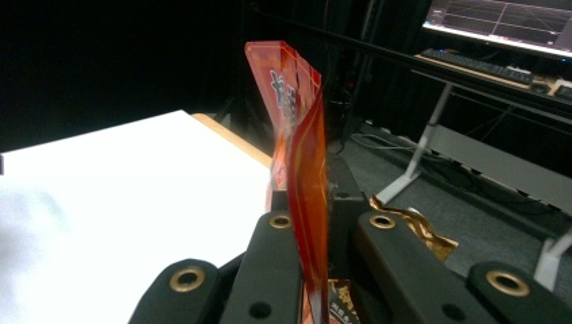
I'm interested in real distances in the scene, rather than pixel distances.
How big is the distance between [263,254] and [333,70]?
1698 millimetres

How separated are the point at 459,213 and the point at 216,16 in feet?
5.541

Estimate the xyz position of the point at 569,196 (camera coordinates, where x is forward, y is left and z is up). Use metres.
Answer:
(1.330, -1.297, -0.160)

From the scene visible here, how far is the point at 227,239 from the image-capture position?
0.469 metres

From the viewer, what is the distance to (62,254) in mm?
407

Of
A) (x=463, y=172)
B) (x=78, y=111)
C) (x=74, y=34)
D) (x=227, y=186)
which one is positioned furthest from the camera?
(x=463, y=172)

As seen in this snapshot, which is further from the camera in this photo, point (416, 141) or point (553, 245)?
point (416, 141)

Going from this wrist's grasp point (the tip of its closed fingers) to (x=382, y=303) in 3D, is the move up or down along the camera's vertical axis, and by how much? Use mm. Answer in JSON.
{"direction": "down", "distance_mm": 26}

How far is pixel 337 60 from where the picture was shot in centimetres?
166.3

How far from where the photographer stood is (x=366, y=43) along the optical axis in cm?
113.2

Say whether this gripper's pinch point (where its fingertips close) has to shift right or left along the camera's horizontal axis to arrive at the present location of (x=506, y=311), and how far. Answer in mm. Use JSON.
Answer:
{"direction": "right", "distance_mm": 28}

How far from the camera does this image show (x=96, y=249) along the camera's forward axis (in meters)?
0.421

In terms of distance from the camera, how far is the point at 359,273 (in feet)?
0.241

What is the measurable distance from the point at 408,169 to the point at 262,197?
1467mm

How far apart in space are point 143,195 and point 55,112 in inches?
36.36

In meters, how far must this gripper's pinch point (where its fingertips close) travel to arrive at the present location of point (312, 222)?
0.045

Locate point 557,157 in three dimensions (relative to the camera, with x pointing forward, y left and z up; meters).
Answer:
(1.515, -1.417, 0.022)

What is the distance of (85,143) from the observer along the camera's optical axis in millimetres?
625

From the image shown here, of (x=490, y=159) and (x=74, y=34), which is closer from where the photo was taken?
(x=74, y=34)

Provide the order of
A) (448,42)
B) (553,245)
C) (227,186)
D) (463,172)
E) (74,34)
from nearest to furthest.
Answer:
(227,186), (74,34), (553,245), (448,42), (463,172)

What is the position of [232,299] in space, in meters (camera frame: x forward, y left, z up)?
(0.051, 0.009, -0.024)

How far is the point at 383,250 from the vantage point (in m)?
0.062

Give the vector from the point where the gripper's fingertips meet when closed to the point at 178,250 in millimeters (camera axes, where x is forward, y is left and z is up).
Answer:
(328, 169, -127)

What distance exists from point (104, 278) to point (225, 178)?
0.270 metres

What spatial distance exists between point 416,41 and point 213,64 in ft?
4.166

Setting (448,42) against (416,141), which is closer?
(448,42)

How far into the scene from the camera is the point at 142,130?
701 mm
